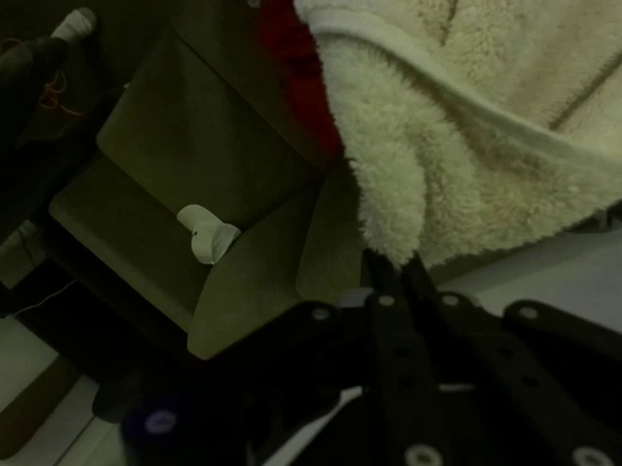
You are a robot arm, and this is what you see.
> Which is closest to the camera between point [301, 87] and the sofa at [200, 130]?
The closer one is point [301, 87].
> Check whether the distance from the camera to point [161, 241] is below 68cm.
no
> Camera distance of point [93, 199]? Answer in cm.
Somewhere near 151.2cm.
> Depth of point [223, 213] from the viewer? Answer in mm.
Roughly 1518mm.
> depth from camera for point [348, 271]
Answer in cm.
Its depth is about 98.4cm.
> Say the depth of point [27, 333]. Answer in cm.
I'd estimate 237.1cm.
